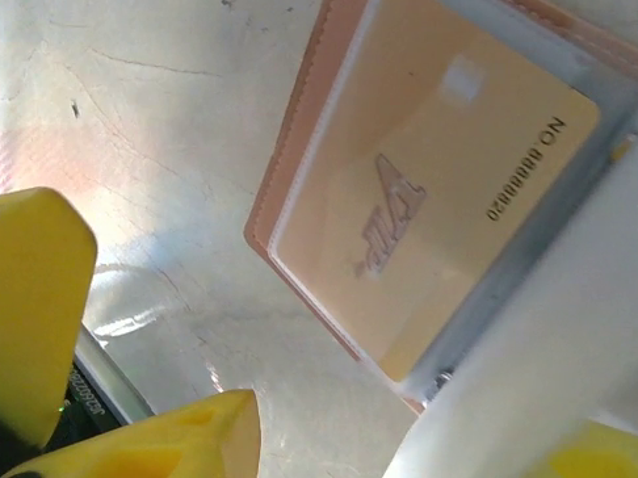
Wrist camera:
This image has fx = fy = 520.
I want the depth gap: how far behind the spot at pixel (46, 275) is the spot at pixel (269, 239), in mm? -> 86
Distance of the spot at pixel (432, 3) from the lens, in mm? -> 109
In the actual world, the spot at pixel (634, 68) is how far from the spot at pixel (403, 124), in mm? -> 48
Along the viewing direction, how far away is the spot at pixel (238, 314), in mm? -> 197
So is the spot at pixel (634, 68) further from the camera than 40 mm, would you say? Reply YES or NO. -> YES
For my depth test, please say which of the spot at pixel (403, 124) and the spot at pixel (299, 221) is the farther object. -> spot at pixel (299, 221)
